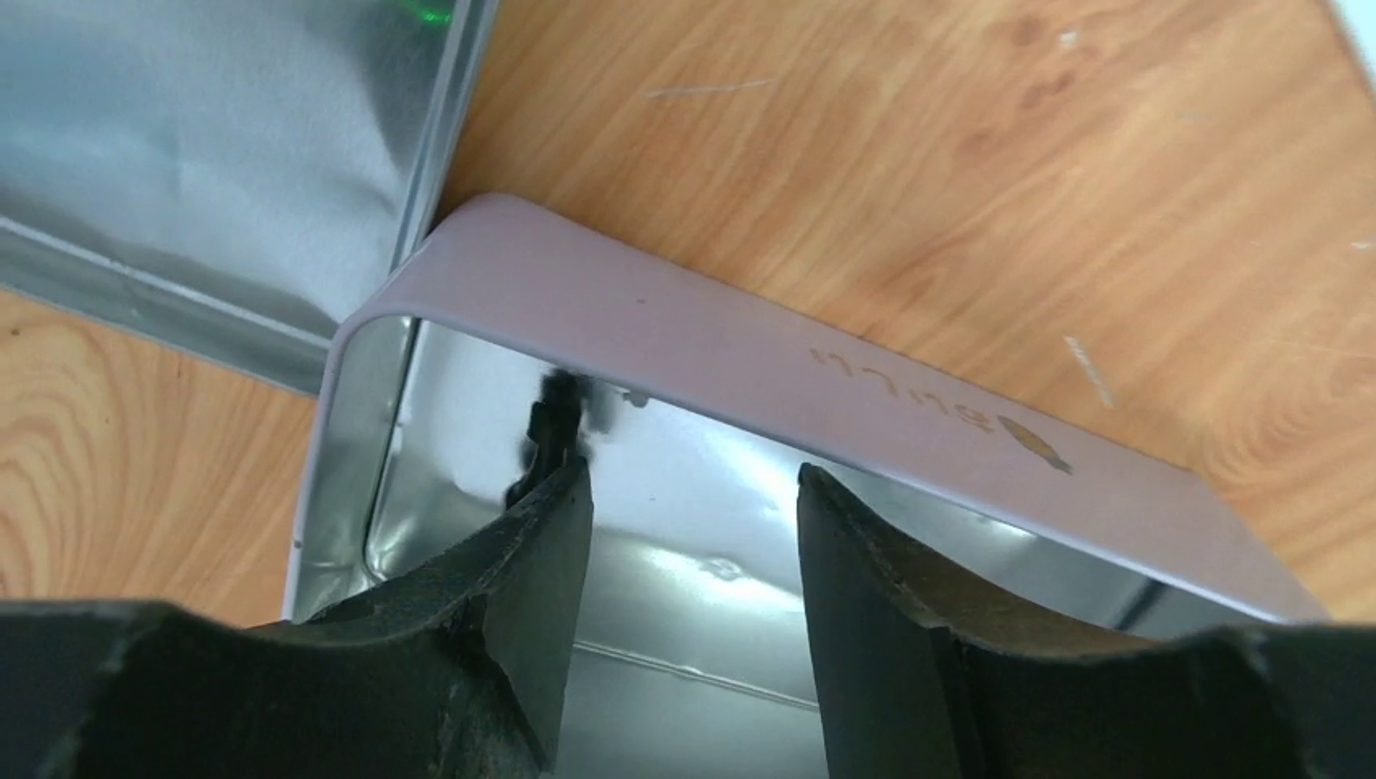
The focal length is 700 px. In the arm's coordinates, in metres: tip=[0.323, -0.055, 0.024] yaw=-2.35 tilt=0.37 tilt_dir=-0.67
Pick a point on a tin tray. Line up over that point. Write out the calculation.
Tin tray: pixel (737, 390)
Spot straight below the gripper: (696, 441)
Gap right in the image: about 0.007 m
Gap up in the image: about 0.038 m
Image right, in the arm's axes = (cos(yaw), sin(yaw)) = (cos(-2.35), sin(-2.35)) = (-0.703, -0.711)
Image up, in the arm's axes = (-sin(yaw), cos(yaw)) = (0.711, -0.703)
Move = gap right * image right + gap up * image up = 0.007 * (-0.703, -0.711) + 0.038 * (0.711, -0.703) = (0.022, -0.032) m
Target = tip + move = (0.323, -0.055) + (0.022, -0.032) = (0.345, -0.087) m
Length of the move = sqrt(0.022^2 + (-0.032)^2) = 0.039 m
Lined up already (within 0.02 m)? 0.039 >= 0.02, so no
